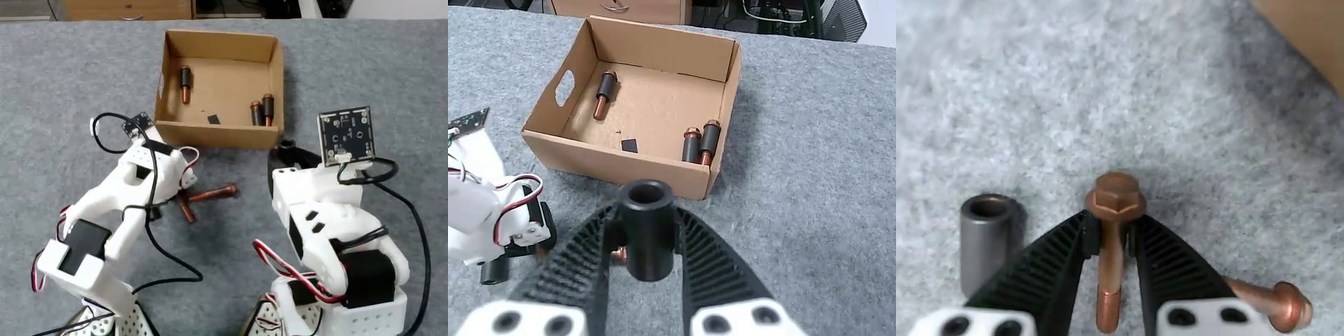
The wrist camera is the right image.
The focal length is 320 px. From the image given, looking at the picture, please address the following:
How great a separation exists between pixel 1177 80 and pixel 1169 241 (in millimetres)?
55

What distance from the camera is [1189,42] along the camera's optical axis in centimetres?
10.5

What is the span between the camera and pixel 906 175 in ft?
0.389

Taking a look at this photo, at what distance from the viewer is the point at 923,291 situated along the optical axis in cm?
13.8

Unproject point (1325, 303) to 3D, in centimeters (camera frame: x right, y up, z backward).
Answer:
(9.8, -6.4, -14.5)

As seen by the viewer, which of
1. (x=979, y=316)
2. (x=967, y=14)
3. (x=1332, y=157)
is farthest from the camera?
(x=1332, y=157)

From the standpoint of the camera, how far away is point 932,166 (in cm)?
11.8

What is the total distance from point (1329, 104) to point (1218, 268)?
0.078 m

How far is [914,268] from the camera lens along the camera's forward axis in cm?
13.4

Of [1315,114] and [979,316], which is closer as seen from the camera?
[979,316]

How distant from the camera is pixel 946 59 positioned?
0.103 meters

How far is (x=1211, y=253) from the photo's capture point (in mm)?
136

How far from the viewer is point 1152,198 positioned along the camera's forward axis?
0.126 meters

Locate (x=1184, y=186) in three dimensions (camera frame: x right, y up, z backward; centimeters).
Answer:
(2.9, -0.9, -12.4)

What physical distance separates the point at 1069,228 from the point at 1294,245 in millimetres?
95

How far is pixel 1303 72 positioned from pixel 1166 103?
48 mm

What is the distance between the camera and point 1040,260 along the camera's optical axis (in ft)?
0.330

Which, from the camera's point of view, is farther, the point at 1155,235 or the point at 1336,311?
the point at 1336,311

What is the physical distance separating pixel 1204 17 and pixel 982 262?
0.380 ft

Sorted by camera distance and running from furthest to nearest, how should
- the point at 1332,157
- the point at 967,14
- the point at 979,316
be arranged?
the point at 1332,157, the point at 967,14, the point at 979,316

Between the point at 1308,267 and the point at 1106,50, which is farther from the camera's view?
the point at 1308,267

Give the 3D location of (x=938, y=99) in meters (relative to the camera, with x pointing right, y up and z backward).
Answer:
(-0.059, 0.022, -0.108)
